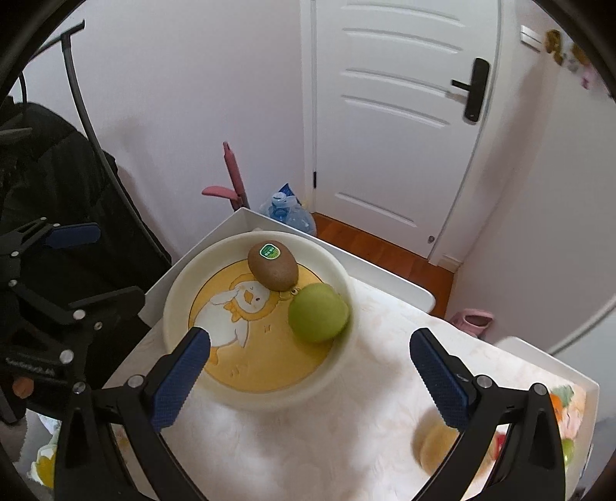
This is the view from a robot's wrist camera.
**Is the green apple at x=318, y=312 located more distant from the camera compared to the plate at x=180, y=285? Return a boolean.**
false

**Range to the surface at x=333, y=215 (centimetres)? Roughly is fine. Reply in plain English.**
Seen from the camera, the surface at x=333, y=215 lies at a depth of 145 centimetres.

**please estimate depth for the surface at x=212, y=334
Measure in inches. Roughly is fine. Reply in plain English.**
The camera sees the surface at x=212, y=334 at a depth of 9 inches.

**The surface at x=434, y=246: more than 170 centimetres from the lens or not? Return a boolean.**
false

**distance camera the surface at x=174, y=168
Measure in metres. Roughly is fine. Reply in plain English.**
The surface at x=174, y=168 appears at a camera distance of 0.61 metres.

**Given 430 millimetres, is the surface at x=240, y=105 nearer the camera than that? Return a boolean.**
false

